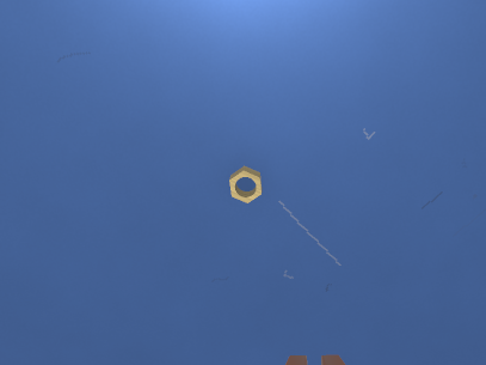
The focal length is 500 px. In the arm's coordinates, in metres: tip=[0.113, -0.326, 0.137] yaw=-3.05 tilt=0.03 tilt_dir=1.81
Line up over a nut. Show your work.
Nut: at (243, 194)
Where the gripper would land: (306, 290)
Gap right in the picture ≈ -0.022 m
Gap up in the picture ≈ 0.039 m
Picture right, in the arm's axes = (cos(yaw), sin(yaw)) = (cos(-3.05), sin(-3.05)) = (-0.996, -0.091)
Picture up, in the arm's axes = (-sin(yaw), cos(yaw)) = (0.091, -0.996)
Move = gap right × picture right + gap up × picture up = -0.022 × (-0.996, -0.091) + 0.039 × (0.091, -0.996) = (0.025, -0.037) m
New position = tip + move = (0.113, -0.326) + (0.025, -0.037) = (0.138, -0.363) m
Distance to move = √(0.025² + (-0.037)²) = 0.045 m
Lined up already (within 0.02 m)? 0.045 ≥ 0.02, so no
